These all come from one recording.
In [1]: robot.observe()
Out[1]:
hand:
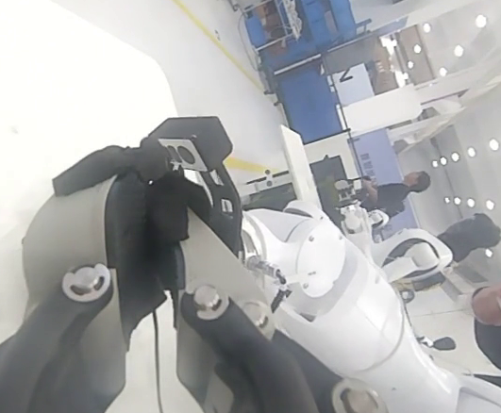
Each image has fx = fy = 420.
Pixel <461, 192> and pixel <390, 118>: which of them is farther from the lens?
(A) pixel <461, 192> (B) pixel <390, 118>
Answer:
A
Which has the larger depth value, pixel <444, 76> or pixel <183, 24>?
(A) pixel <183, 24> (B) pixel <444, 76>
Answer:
B
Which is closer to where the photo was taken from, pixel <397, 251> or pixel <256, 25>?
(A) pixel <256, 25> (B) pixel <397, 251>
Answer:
B
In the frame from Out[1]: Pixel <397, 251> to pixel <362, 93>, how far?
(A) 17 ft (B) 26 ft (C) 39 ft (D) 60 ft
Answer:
A
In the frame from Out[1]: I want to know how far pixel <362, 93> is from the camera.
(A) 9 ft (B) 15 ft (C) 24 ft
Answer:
C
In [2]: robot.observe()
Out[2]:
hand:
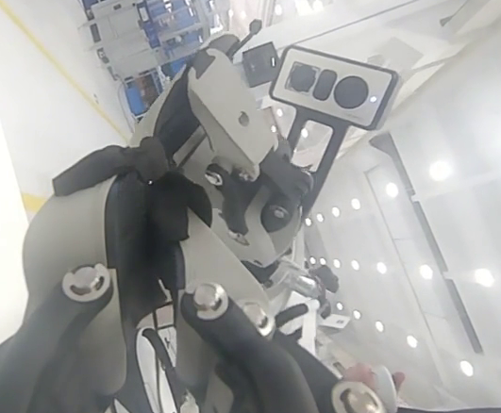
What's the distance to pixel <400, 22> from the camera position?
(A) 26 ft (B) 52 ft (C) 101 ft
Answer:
A
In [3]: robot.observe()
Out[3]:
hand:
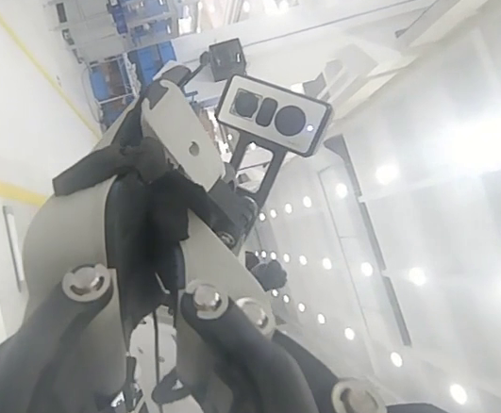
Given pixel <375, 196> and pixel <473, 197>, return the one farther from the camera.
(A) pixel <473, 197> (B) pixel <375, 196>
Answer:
B
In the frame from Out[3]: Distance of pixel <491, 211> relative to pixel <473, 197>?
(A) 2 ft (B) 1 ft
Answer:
B
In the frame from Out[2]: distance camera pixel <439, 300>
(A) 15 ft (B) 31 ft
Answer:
B
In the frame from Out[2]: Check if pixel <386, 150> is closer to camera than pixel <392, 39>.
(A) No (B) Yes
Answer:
A
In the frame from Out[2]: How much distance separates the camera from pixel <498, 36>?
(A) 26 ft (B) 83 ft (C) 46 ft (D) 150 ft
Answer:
A
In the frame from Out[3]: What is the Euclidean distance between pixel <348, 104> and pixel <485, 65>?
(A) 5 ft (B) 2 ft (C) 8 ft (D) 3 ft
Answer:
C
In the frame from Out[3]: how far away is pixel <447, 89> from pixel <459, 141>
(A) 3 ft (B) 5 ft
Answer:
A
